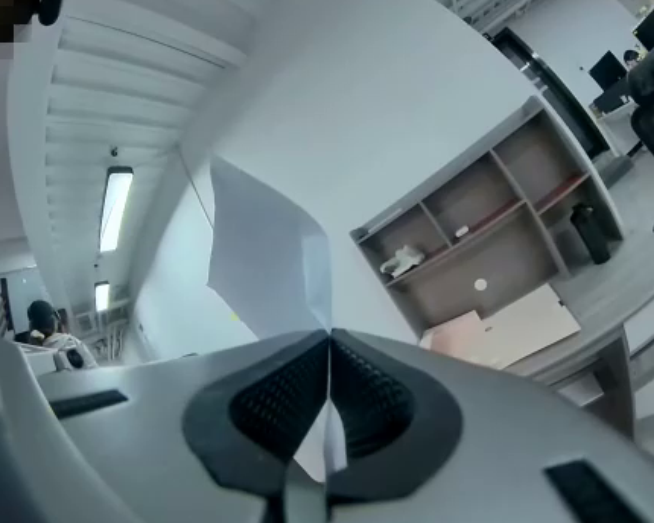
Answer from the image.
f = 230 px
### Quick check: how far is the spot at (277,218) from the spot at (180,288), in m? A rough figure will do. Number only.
2.67

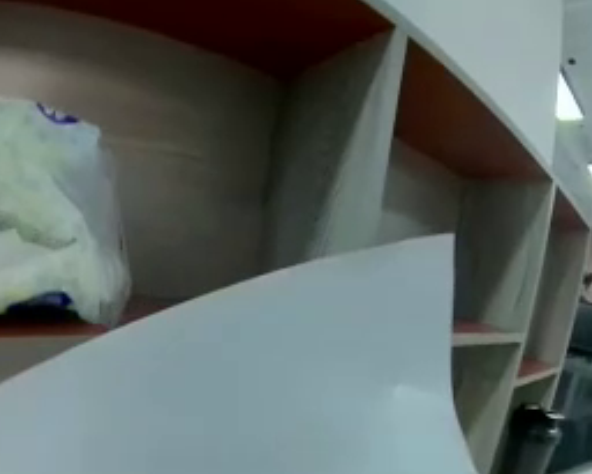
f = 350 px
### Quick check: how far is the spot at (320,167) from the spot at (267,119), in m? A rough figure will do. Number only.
0.10

